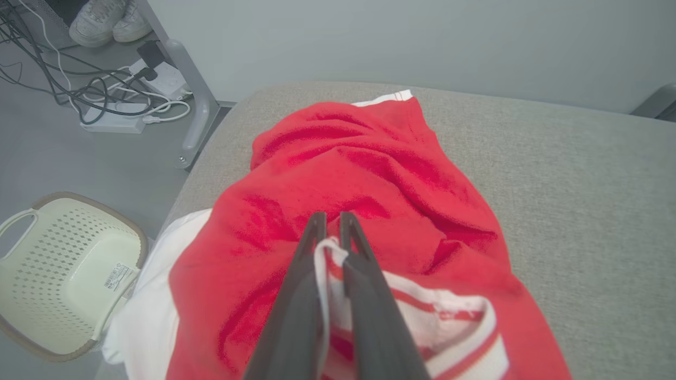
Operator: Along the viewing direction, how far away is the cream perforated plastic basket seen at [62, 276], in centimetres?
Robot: Estimated at 56.4 centimetres.
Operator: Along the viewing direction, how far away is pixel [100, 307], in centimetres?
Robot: Estimated at 53.9 centimetres.
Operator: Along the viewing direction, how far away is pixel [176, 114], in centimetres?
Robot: Estimated at 80.6 centimetres.
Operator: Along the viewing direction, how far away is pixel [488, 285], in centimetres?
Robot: Estimated at 11.0 centimetres.
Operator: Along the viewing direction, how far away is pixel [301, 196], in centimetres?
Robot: Estimated at 12.4 centimetres.
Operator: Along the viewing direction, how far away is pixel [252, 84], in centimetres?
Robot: Estimated at 61.0 centimetres.
